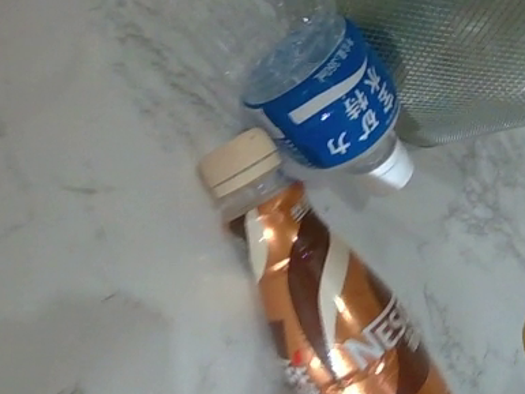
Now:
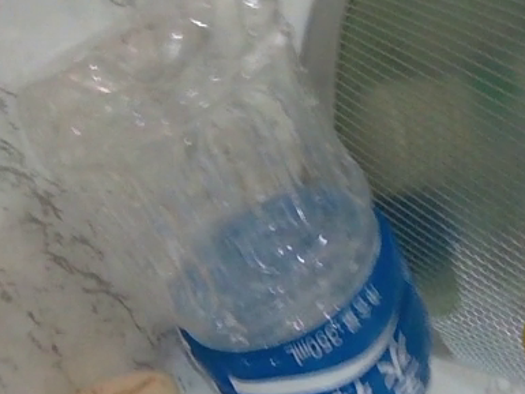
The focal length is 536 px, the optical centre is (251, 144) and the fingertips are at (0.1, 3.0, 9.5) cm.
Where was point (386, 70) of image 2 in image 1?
out of view
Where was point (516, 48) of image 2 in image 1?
out of view
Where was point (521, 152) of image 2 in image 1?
out of view
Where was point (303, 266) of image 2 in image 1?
[307, 31]
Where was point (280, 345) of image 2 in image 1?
[309, 75]
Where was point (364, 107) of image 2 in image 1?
out of view
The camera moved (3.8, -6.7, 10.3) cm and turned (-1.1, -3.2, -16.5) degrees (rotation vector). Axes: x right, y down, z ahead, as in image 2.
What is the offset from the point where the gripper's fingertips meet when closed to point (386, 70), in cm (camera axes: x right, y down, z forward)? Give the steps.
In image 1: out of view, so can't triangulate
Depth by eye ≈ 17.3 cm
Right of the camera = (x - centre x) × depth / focal length = (386 - 251) × 17.3 / 536 = 4.4 cm
Down from the camera = (y - centre y) × depth / focal length = (70 - 144) × 17.3 / 536 = -2.4 cm
From the fingertips = (right, down, depth) - fingertips = (4.4, -2.4, 17.3) - (0.1, 3.0, 9.5) = (4.3, -5.4, 7.8) cm
If I closed now, would that point be between the fingertips? no
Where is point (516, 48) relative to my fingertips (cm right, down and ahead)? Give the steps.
In image 1: out of view, so can't triangulate
Depth by eye ≈ 14.2 cm
Right of the camera = (x - centre x) × depth / focal length = (516 - 251) × 14.2 / 536 = 7.0 cm
Down from the camera = (y - centre y) × depth / focal length = (48 - 144) × 14.2 / 536 = -2.5 cm
From the fingertips = (right, down, depth) - fingertips = (7.0, -2.5, 14.2) - (0.1, 3.0, 9.5) = (6.9, -5.5, 4.7) cm
If I closed now, would that point be between the fingertips? no
